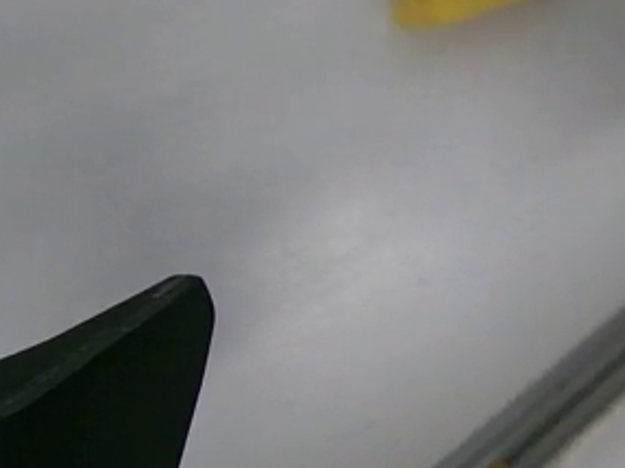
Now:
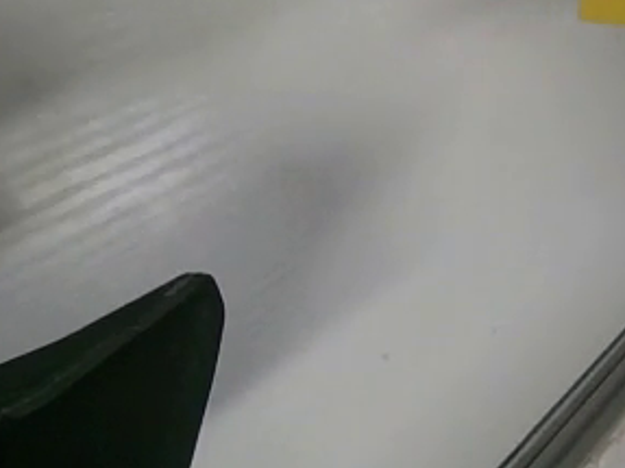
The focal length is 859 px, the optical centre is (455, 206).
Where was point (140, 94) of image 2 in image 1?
[213, 107]
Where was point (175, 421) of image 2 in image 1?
on the gripper
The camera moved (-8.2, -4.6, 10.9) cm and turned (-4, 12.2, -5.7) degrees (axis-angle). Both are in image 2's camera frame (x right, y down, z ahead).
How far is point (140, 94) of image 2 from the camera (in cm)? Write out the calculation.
Match in image 1: (213, 107)
Lens distortion: small
Without the rotation = (213, 107) rotated by (4, -12.2, 5.7) degrees = (11, -2)
Disparity in x = 11 − 140 = -129 px
Pixels from centre = 11 − 455 = -444 px
Depth = (focal length × move right − pixels from centre × move ahead) ÷ disparity = (859 × (-8.2) − (-444) × 10.9) ÷ (-129) = (-7043.8 − (-4839.6)) ÷ (-129) = -2204.2 ÷ (-129) = 17.1 cm
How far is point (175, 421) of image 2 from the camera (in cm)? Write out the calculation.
Match in image 1: it moves with the camera, so can't triangulate
Depth by eye ≈ 13.0 cm
